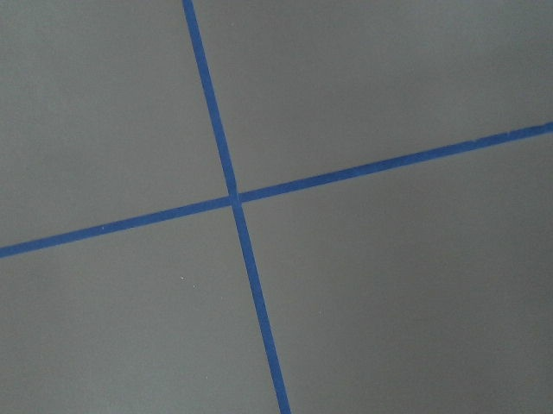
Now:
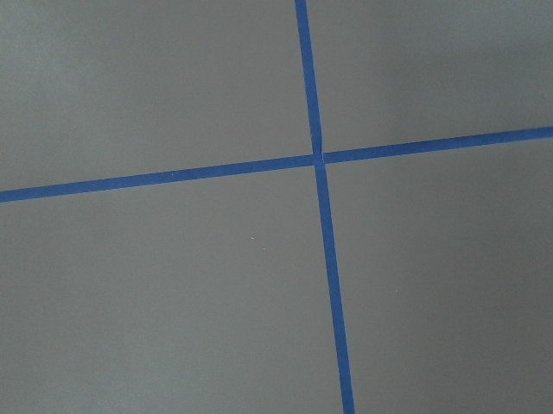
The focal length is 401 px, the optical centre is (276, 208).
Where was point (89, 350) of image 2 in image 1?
[45, 396]
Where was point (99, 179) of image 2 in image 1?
[38, 239]
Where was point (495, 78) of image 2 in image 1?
[386, 109]
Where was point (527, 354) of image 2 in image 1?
[445, 357]
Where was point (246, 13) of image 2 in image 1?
[154, 74]
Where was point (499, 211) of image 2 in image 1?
[404, 229]
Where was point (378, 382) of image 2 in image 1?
[311, 397]
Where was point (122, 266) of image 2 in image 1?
[67, 317]
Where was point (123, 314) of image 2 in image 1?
[72, 360]
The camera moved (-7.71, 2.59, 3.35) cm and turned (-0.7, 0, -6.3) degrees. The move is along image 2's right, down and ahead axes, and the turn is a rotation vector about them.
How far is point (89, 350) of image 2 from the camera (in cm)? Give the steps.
Same point in image 1: (45, 396)
Lens distortion: small
Corrected for the turn = (45, 396) rotated by (0.7, 0, 6.3) degrees = (27, 364)
Parallax in x = 27 - 89 = -62 px
Pixels from centre = 27 - 276 = -249 px
Depth = (focal length * move right - pixels from centre * move ahead) / parallax = (401 * (-7.71) - (-249) * 3.35) / (-62) = (-3091.71 - (-834.15)) / (-62) = -2257.56 / (-62) = 36.4 cm
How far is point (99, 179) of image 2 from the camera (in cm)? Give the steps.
Same point in image 1: (38, 239)
Lens distortion: small
Corrected for the turn = (38, 239) rotated by (0.7, 0, 6.3) degrees = (36, 208)
Parallax in x = 36 - 99 = -63 px
Pixels from centre = 36 - 276 = -240 px
Depth = (focal length * move right - pixels from centre * move ahead) / parallax = (401 * (-7.71) - (-240) * 3.35) / (-63) = (-3091.71 - (-804)) / (-63) = -2287.71 / (-63) = 36.3 cm
